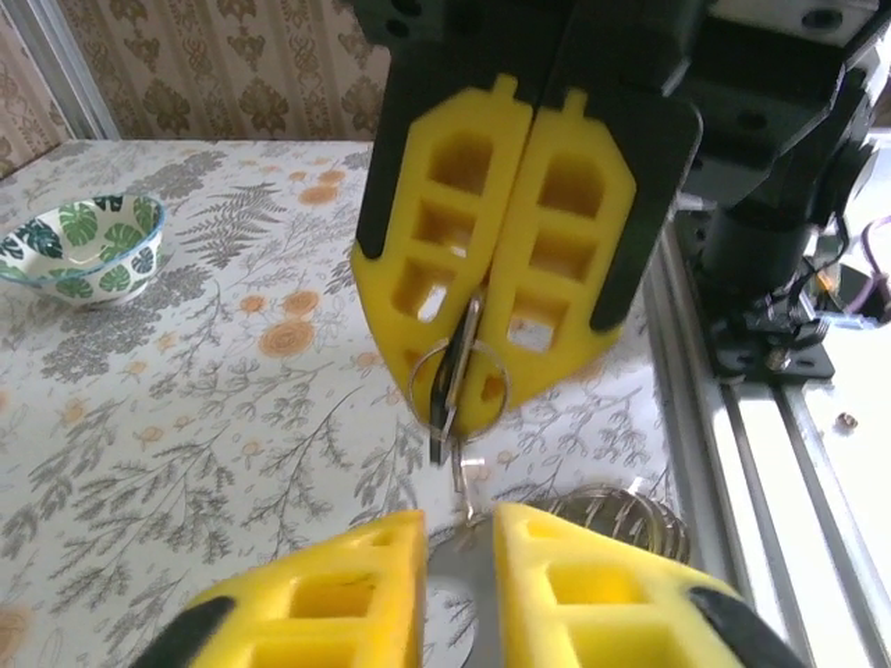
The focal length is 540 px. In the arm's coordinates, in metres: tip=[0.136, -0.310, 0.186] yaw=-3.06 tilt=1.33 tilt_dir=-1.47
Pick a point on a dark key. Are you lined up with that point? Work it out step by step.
Dark key: at (446, 404)
Where the gripper would land if lowered vertically: below the picture
Offset right in the picture ≈ -0.001 m
Offset up in the picture ≈ 0.019 m
Picture right, in the arm's axes = (cos(yaw), sin(yaw)) = (cos(-3.06), sin(-3.06)) = (-0.997, -0.082)
Picture up, in the arm's axes = (-sin(yaw), cos(yaw)) = (0.082, -0.997)
Move = offset right × picture right + offset up × picture up = -0.001 × (-0.997, -0.082) + 0.019 × (0.082, -0.997) = (0.003, -0.019) m
Goal = tip + move = (0.136, -0.310) + (0.003, -0.019) = (0.139, -0.329) m
Distance to move = √(0.003² + (-0.019)²) = 0.019 m
Lined up (within 0.02 m)? 0.019 < 0.02, so yes
